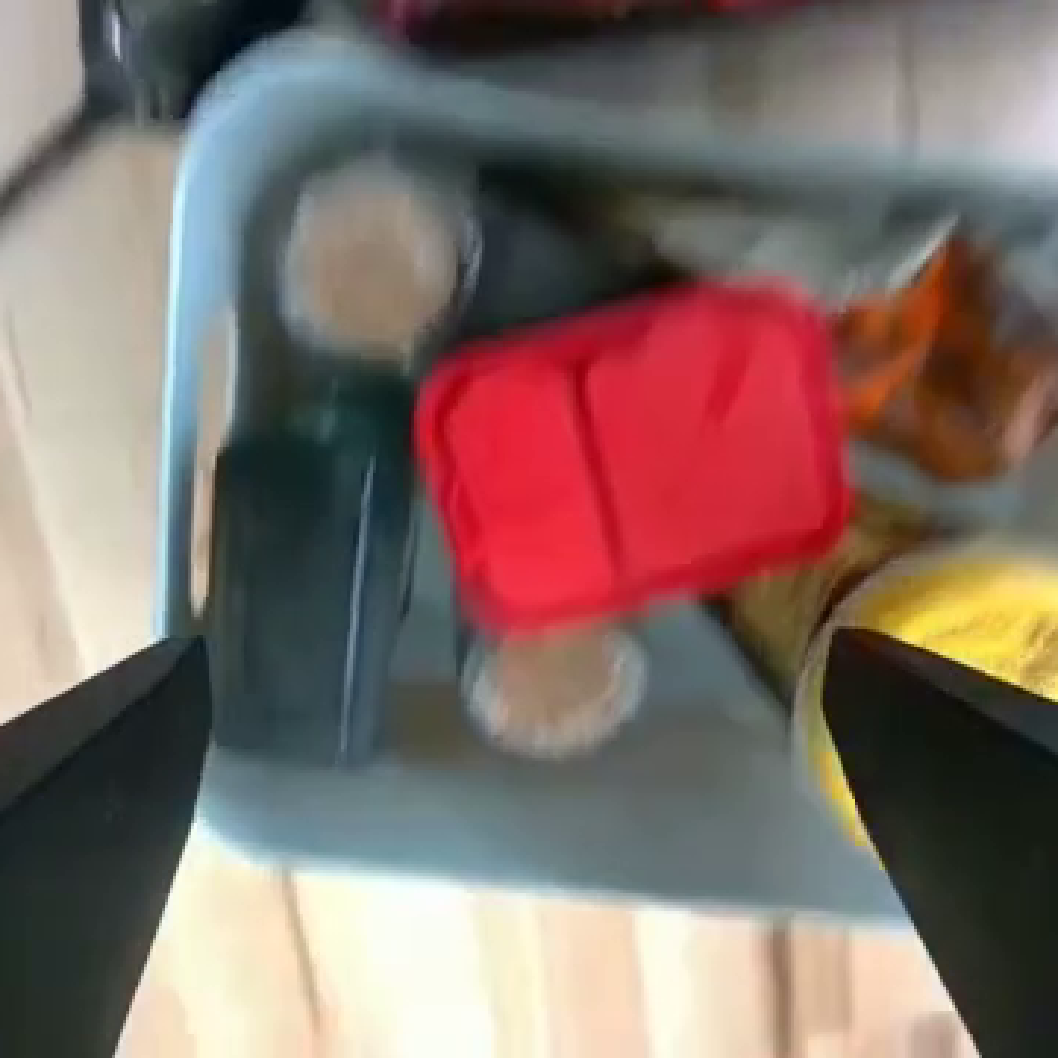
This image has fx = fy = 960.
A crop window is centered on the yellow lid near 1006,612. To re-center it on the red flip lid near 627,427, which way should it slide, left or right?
left
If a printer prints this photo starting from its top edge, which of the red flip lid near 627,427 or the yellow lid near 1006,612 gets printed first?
the red flip lid
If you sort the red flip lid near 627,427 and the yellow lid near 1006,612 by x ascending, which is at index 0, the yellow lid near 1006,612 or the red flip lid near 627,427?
the red flip lid
